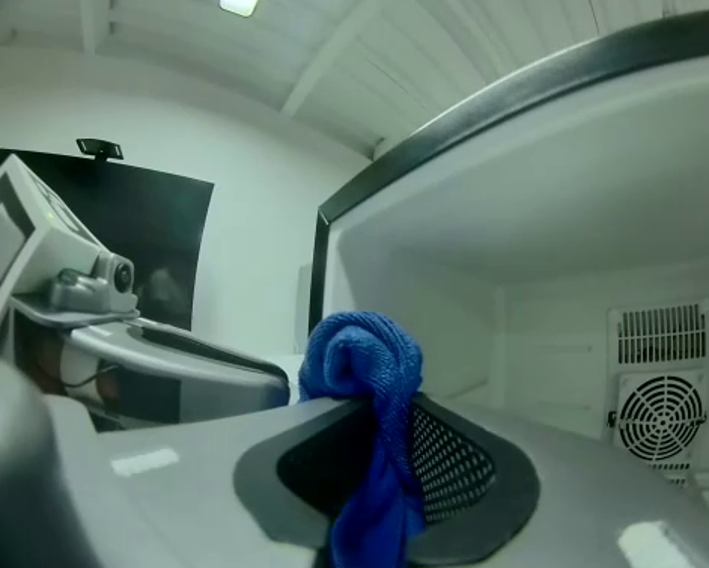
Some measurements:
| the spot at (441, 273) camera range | 17 centimetres. |
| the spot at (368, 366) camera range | 10 centimetres. |
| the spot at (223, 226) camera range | 134 centimetres. |
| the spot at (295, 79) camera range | 143 centimetres. |
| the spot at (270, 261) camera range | 147 centimetres. |
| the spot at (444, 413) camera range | 7 centimetres. |
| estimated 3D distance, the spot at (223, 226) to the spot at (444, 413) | 157 centimetres. |
